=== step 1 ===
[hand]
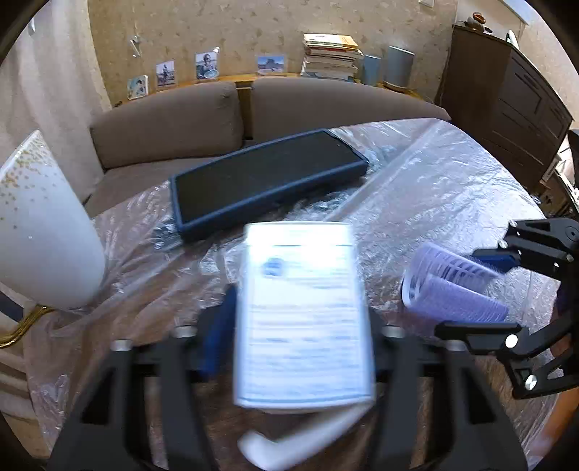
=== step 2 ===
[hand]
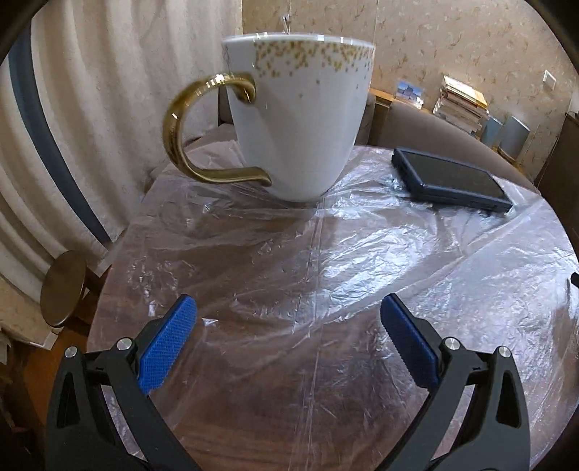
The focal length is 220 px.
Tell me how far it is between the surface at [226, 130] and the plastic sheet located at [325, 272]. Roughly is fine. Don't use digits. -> Fifty-two inches.
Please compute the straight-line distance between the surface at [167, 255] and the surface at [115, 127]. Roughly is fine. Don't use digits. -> Forty inches.
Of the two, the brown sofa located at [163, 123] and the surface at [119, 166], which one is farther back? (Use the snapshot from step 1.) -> The surface at [119, 166].
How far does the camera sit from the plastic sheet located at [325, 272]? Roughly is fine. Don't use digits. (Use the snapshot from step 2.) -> Five inches.
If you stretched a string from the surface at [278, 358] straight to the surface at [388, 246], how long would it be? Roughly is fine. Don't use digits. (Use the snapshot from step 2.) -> Four inches.
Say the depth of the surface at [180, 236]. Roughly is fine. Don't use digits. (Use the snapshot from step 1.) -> Five inches.
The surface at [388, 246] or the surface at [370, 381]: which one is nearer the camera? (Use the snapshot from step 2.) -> The surface at [370, 381].
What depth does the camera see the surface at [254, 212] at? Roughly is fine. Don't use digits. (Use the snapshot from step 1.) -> Six inches.
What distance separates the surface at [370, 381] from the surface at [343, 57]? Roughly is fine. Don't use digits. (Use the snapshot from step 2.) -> Six inches.
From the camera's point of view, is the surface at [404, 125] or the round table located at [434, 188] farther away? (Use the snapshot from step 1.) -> The surface at [404, 125].
